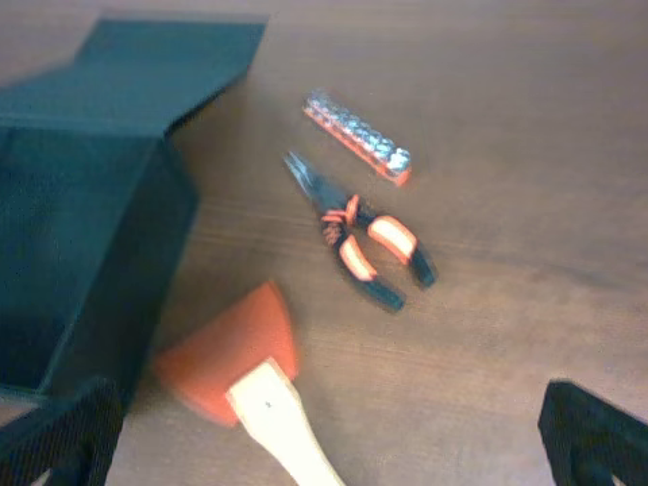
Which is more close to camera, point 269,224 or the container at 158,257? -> It's the container at 158,257.
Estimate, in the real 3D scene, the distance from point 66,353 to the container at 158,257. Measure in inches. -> Looks like 4.0 in.
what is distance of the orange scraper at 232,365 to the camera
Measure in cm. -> Depth: 30.1 cm.
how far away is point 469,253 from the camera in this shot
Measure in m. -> Depth: 0.329 m.
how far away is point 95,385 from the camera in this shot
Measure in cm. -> I'd estimate 8.8 cm.
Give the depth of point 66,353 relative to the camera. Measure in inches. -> The depth is 8.5 in.
